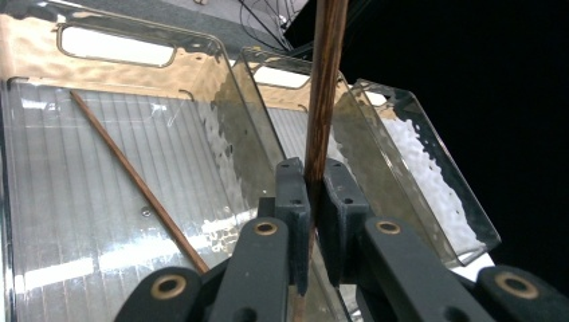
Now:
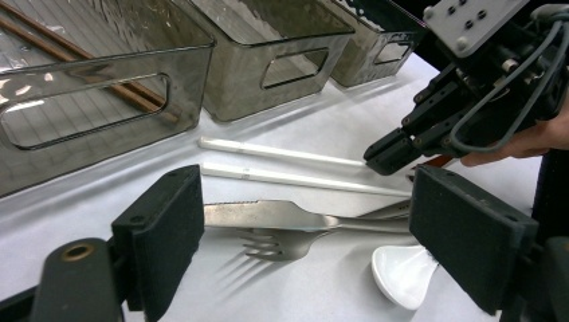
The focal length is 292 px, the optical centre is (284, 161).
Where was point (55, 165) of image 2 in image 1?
out of view
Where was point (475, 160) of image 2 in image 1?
out of view
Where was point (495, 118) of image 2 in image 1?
out of view
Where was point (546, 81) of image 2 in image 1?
out of view
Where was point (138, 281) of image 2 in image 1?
on the gripper
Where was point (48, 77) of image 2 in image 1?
out of view
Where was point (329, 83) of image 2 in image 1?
hidden
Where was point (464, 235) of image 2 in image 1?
on the gripper
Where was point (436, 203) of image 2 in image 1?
on the gripper
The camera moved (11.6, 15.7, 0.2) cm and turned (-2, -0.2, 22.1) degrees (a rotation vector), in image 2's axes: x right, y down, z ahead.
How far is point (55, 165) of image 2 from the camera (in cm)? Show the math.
Match in image 1: out of view, so can't triangulate
Depth by eye ≈ 16.5 cm
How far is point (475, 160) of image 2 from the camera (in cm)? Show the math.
Match in image 1: out of view, so can't triangulate
Depth by eye ≈ 22.4 cm
